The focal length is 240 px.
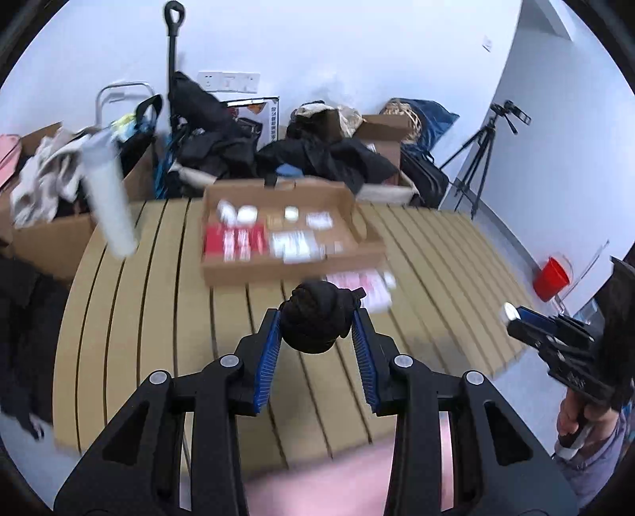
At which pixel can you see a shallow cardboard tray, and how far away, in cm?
[285,270], 37.7 cm

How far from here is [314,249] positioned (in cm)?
40.0

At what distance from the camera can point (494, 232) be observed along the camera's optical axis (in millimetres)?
1932

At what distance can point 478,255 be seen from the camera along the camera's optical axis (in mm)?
619

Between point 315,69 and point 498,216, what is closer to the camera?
point 315,69

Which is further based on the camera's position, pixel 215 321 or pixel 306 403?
pixel 215 321

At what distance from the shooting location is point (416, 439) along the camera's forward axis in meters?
0.041

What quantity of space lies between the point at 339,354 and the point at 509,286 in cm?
58.7

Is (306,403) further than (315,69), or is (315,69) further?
(315,69)

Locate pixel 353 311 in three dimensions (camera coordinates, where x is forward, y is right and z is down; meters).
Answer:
(0.124, 0.020, 0.030)

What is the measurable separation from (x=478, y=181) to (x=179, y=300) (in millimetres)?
2021

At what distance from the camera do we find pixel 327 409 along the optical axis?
271 millimetres

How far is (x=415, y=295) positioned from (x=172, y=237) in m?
0.485

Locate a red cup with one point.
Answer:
[552,278]

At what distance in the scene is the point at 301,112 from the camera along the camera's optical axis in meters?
0.784

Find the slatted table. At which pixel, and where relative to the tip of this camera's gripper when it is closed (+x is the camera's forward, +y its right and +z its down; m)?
(158,317), offset (0.168, -0.230, 0.059)

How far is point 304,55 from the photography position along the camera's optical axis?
72.8cm

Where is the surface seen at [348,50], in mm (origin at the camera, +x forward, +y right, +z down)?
(736, 136, -833)

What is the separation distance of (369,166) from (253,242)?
1.263ft

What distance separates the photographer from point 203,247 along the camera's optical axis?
0.360 meters

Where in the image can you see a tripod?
(480, 158)

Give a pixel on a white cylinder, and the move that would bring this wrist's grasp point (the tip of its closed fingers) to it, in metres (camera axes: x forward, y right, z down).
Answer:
(108, 202), offset (0.138, -0.314, -0.114)
